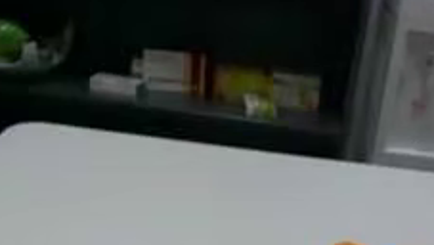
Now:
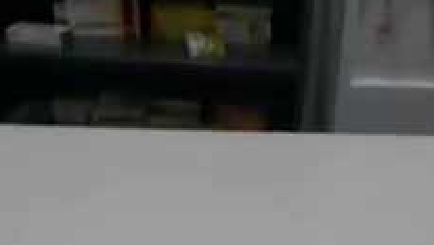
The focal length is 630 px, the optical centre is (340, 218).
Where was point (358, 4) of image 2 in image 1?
[398, 81]
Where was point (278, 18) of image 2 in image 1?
[325, 88]
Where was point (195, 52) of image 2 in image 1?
[251, 111]
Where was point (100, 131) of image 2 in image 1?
[194, 146]
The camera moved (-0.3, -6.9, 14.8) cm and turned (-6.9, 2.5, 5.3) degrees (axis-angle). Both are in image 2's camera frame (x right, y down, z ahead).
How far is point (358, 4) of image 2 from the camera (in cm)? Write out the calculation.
Match in image 1: (398, 81)
Lens distortion: small
Without the rotation = (398, 81) rotated by (6.9, -2.5, -5.3) degrees = (355, -4)
Parallax in y = -4 - 4 = -8 px, too small to triangulate
Estimated depth ≈ 141.8 cm
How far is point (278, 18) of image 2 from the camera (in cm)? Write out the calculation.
Match in image 1: (325, 88)
Lens distortion: small
Without the rotation = (325, 88) rotated by (6.9, -2.5, -5.3) degrees = (281, 9)
Parallax in y = 9 - 18 = -9 px, too small to triangulate
Estimated depth ≈ 172.0 cm
